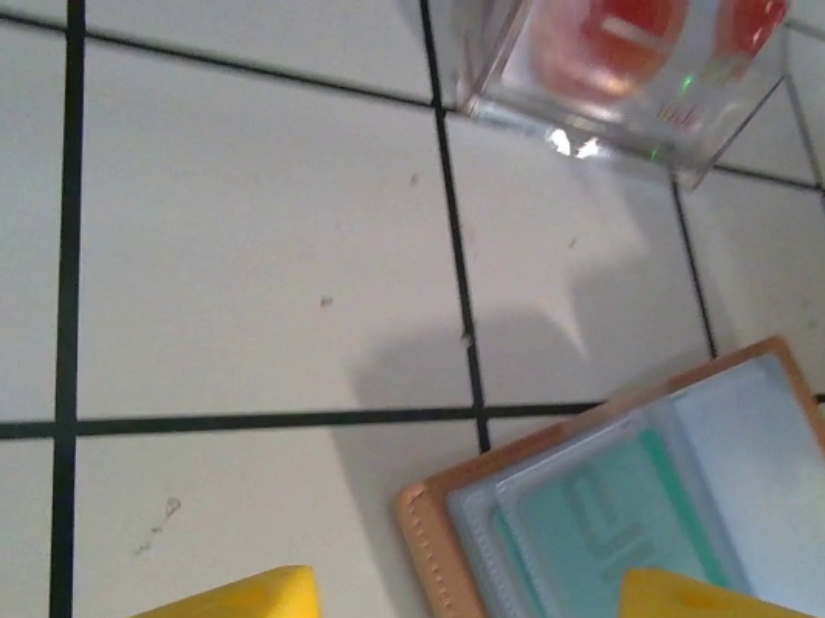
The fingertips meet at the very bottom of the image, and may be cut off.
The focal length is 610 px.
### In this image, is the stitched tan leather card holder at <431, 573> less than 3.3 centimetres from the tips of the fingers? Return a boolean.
false

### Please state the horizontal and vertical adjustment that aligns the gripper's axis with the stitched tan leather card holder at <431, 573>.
0.8 centimetres left and 3.7 centimetres down

